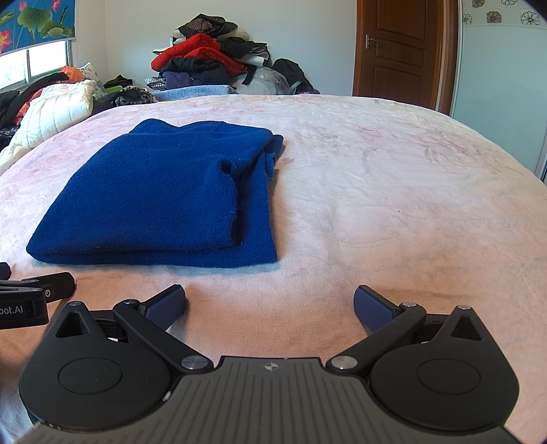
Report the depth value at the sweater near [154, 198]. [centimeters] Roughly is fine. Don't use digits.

Seventeen centimetres

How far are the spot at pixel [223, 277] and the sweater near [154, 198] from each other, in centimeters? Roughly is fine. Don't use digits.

Eight centimetres

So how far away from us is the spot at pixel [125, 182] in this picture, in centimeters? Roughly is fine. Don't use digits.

Nineteen centimetres

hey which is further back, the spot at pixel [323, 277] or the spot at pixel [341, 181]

The spot at pixel [341, 181]

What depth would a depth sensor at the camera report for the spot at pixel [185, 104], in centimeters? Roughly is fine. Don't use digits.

Fifty-eight centimetres

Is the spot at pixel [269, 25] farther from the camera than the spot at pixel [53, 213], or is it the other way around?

The spot at pixel [269, 25]

